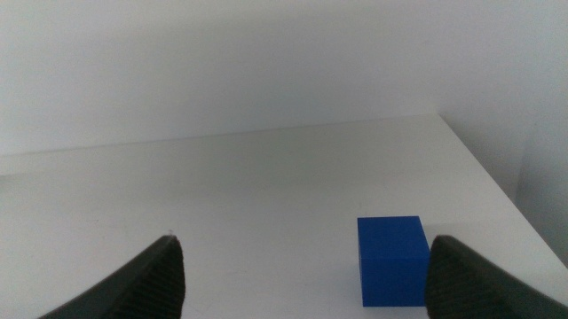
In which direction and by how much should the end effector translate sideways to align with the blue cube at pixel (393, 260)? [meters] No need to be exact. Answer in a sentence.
Centering the tool tip on the blue cube at pixel (393, 260) calls for a sideways translation of 0.07 meters to the right.
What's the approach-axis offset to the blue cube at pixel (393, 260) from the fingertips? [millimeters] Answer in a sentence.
Only counting the approach direction, the blue cube at pixel (393, 260) is forward of the fingertip plane by 145 millimeters.
